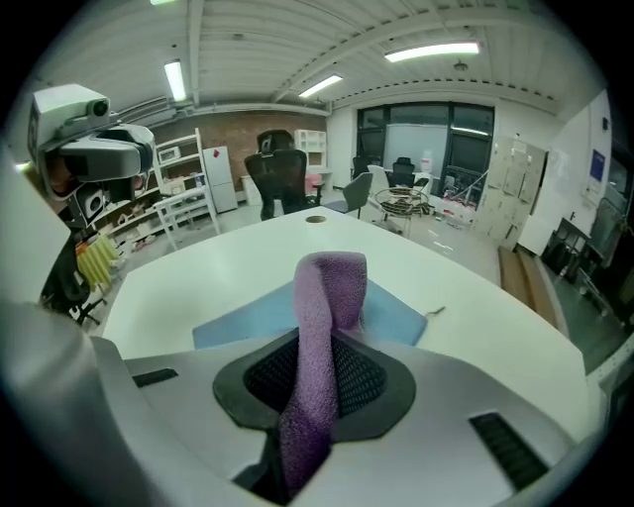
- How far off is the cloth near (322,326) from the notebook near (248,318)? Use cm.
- I get 8.9 centimetres.
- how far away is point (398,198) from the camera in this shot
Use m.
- It's 1.530 metres away.
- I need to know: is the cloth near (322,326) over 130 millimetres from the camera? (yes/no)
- No
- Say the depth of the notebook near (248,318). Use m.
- The notebook near (248,318) sits about 0.139 metres away.
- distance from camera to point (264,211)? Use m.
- It's 1.292 metres away.
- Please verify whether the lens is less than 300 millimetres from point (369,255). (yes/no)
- Yes
